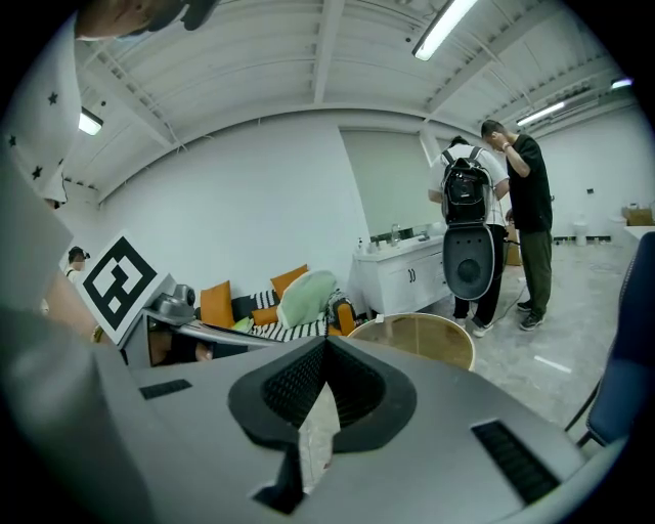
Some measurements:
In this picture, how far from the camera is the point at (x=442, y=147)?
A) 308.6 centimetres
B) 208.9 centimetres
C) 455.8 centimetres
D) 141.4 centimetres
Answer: B
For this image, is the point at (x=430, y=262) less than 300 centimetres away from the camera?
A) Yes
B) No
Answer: A
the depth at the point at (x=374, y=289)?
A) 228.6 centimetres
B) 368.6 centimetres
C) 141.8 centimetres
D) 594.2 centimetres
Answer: C
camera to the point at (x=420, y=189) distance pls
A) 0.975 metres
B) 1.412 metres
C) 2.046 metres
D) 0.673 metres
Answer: C
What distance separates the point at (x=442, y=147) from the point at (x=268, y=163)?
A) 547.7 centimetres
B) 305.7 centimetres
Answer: B
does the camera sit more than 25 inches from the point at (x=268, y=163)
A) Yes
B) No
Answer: A
